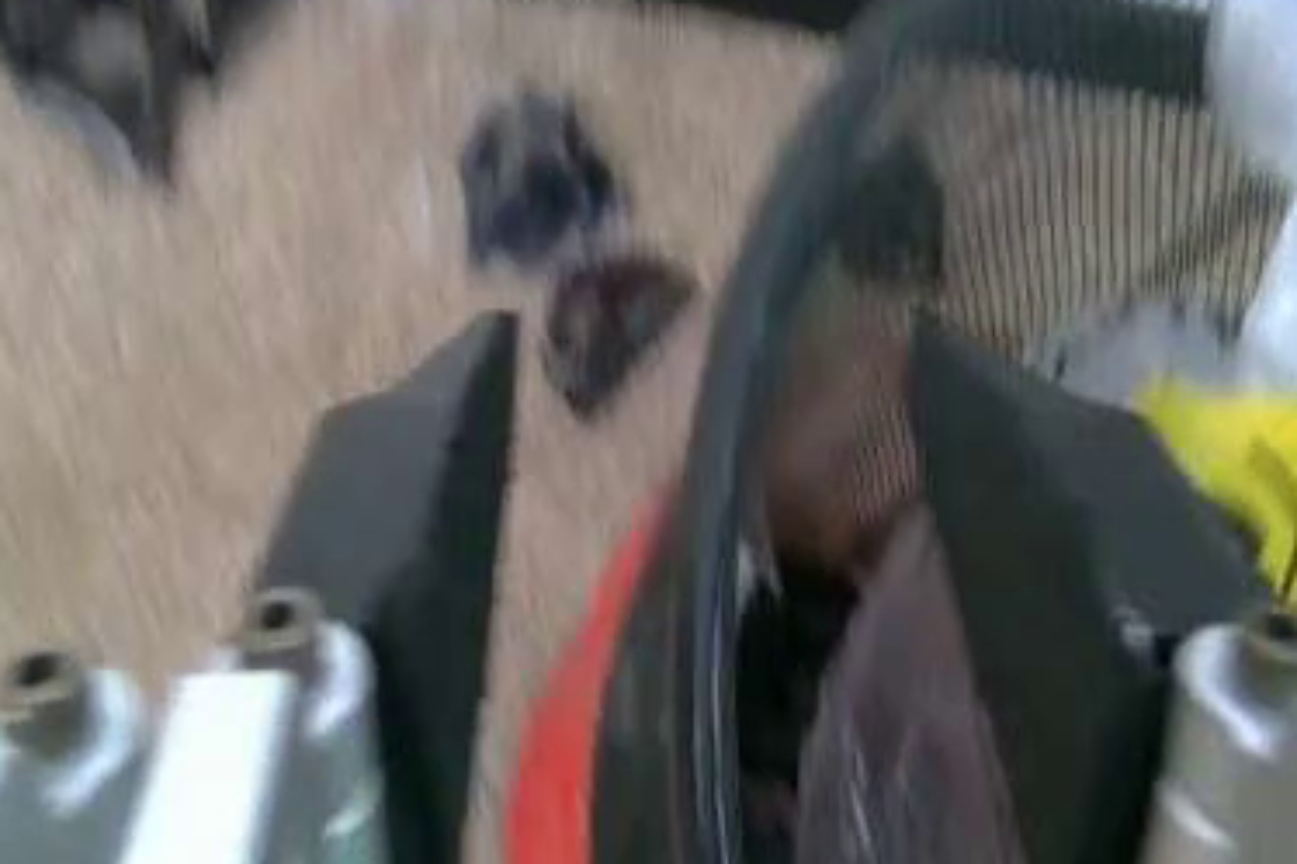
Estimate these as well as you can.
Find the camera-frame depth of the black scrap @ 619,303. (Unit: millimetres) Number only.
450
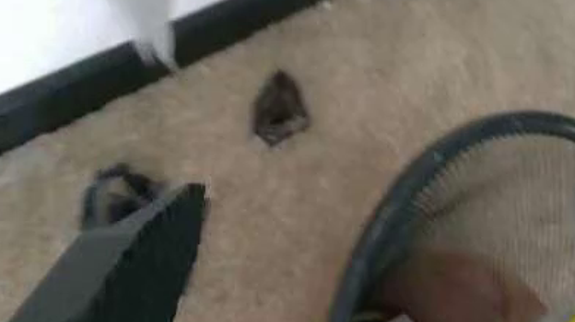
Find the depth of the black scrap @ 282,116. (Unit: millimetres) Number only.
469
